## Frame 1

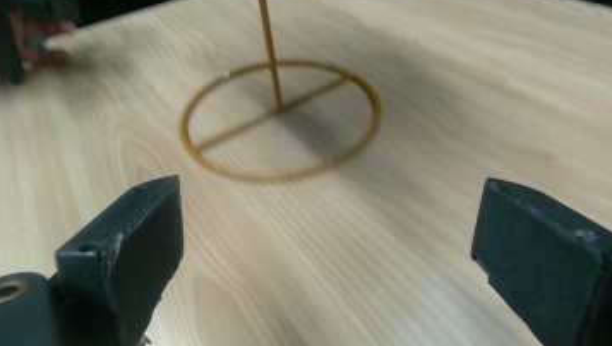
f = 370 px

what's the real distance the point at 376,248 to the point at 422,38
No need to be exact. Around 26 cm
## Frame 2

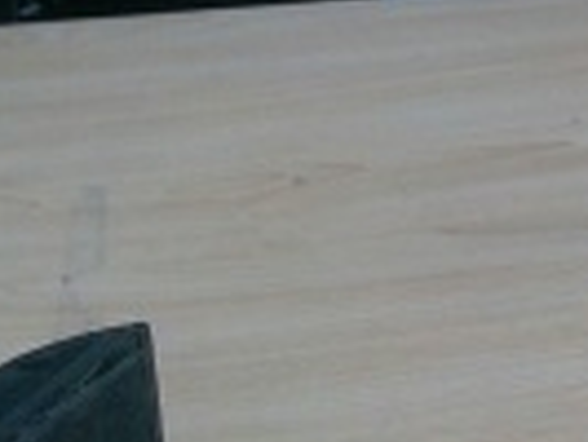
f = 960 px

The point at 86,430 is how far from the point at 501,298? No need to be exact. Around 18 cm
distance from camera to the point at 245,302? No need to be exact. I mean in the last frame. Around 26 cm
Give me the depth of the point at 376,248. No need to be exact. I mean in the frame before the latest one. Around 20 cm
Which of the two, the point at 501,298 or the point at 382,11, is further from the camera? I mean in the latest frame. The point at 382,11
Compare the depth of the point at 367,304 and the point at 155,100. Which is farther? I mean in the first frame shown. The point at 155,100
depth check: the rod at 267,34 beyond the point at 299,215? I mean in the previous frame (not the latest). Yes
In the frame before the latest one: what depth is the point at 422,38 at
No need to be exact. Around 38 cm
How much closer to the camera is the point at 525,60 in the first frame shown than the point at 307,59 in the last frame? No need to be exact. 9 cm
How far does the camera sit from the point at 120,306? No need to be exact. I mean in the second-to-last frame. Around 6 cm
